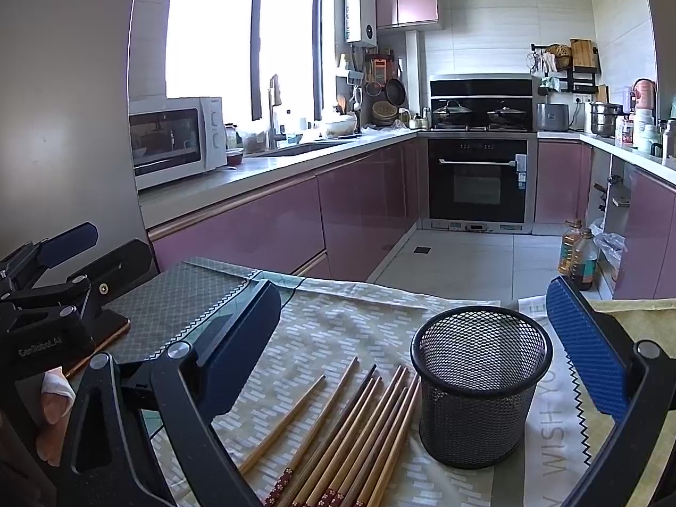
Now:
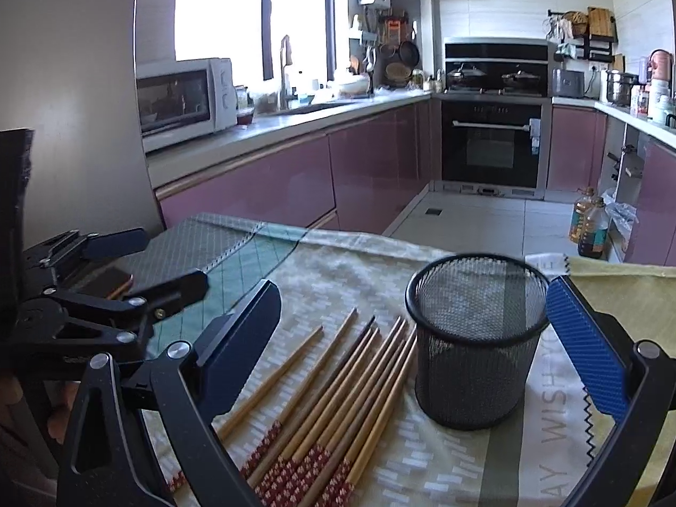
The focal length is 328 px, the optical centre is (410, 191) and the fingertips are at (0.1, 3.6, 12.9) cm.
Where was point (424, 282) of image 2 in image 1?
[426, 337]
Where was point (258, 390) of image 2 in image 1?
[266, 438]
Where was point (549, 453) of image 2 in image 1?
[551, 485]
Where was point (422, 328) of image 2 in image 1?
[427, 381]
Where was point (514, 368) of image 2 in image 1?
[514, 411]
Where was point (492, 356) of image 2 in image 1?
[494, 403]
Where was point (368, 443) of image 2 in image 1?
[379, 486]
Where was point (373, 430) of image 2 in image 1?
[382, 472]
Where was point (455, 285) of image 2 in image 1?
[455, 338]
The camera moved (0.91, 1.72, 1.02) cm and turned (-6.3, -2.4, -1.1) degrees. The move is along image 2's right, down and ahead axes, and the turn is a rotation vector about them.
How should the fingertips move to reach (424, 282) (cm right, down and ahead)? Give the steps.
Match in image 1: (426, 337)
Lens distortion: too large to triangulate
Estimated depth: about 20.4 cm
Right of the camera: about 0.8 cm
Down from the camera: about 5.8 cm
Offset = (right, down, depth) - fingertips = (0.8, 5.8, 20.4) - (0.1, 3.6, 12.9) = (0.7, 2.2, 7.5) cm
Would the fingertips close on that exact spot? no
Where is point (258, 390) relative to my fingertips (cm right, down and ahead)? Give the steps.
Match in image 1: (266, 438)
Lens distortion: too large to triangulate
Estimated depth: about 20.4 cm
Right of the camera: about -12.1 cm
Down from the camera: about 15.8 cm
Offset = (right, down, depth) - fingertips = (-12.1, 15.8, 20.4) - (0.1, 3.6, 12.9) = (-12.2, 12.2, 7.5) cm
Would the fingertips close on that exact spot? no
